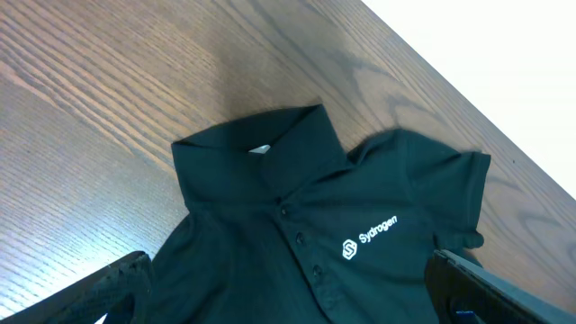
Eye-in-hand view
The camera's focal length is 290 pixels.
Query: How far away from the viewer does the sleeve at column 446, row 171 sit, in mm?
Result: 431 mm.
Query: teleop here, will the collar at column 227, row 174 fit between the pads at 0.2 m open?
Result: Yep.
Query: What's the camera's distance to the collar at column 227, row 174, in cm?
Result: 32.8 cm.
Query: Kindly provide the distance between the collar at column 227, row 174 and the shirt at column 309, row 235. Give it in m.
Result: 0.122 m.
